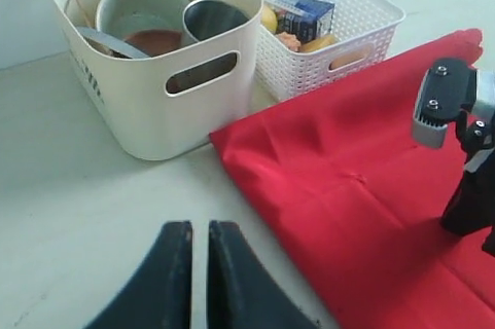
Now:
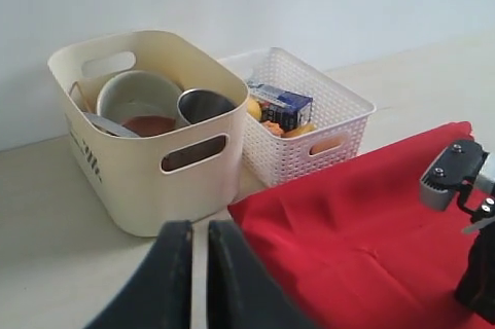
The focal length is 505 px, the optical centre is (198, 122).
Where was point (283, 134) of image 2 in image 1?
[300, 46]
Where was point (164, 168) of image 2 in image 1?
[169, 90]
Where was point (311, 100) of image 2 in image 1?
[332, 6]
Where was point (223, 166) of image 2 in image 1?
[234, 85]
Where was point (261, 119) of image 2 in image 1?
[277, 31]
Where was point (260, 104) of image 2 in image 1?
[276, 13]
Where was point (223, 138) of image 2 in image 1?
[234, 55]
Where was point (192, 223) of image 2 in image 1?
[202, 145]
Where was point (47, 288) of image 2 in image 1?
[54, 214]
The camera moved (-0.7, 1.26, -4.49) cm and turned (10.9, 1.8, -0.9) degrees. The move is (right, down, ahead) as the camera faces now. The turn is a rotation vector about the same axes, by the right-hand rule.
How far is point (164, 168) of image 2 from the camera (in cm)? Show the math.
In image 1: (169, 90)
Lens distortion: small
With the camera's turn undone = (169, 90) rotated by (-10.9, -1.8, 0.9) degrees = (153, 186)
Shift in y = 186 - 168 = 18 px
Pixels from centre = 186 - 122 = 64 px
Depth = (focal length × move down - pixels from centre × move ahead) / shift = (505 × 1.26 - 64 × (-4.49)) / 18 = (636.3 - (-287.36)) / 18 = 923.66 / 18 = 51.3 cm
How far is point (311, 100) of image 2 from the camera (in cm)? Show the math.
In image 1: (332, 6)
Lens distortion: small
With the camera's turn undone = (332, 6) rotated by (-10.9, -1.8, 0.9) degrees = (313, 106)
Shift in y = 106 - 100 = 6 px, too small to triangulate
Depth ≈ 68.9 cm
